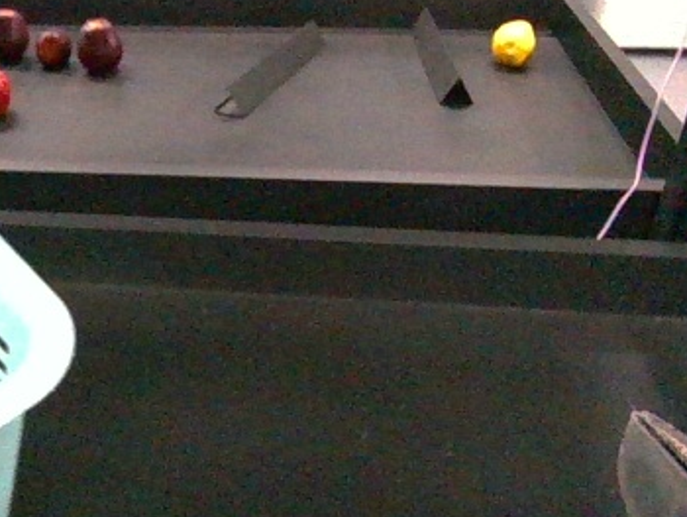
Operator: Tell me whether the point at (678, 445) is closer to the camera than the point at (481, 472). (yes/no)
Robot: yes
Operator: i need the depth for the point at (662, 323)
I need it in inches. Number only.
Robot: 31.6
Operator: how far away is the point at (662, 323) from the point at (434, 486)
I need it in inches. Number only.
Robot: 12.8
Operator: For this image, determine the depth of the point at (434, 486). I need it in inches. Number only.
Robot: 23.9
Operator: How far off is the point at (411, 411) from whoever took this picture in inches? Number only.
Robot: 26.5
